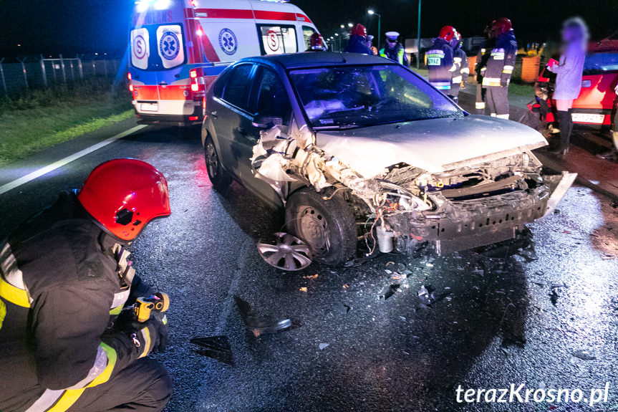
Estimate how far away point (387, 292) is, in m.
3.549
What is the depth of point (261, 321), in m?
3.193
